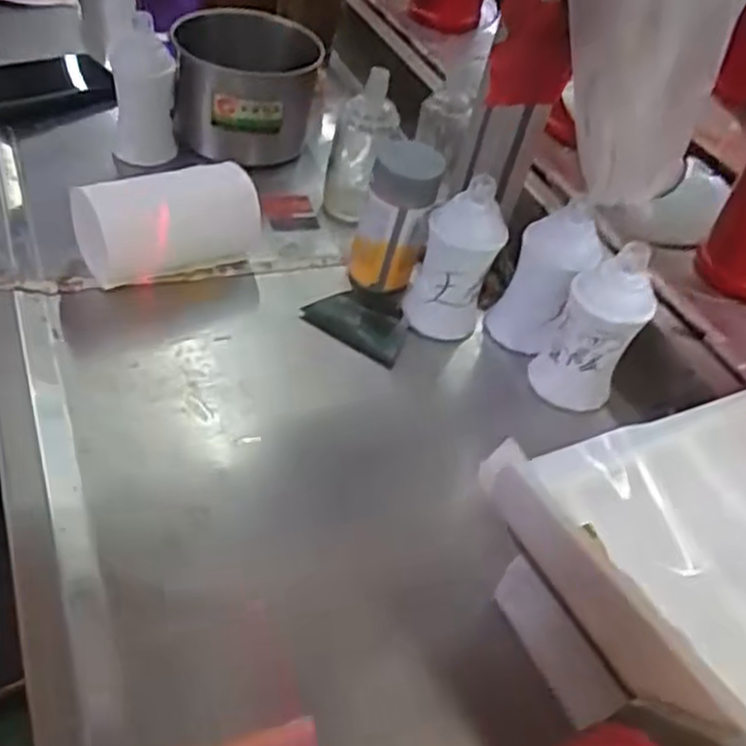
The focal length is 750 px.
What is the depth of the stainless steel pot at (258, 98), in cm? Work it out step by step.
Opposite edges: (248, 9), (248, 168)
Real size ≈ 15.4 cm
Apparent size = 168 - 9 = 159 px
Depth = focal length × real size / apparent size = 750 × 15.4 / 159 = 72.6 cm
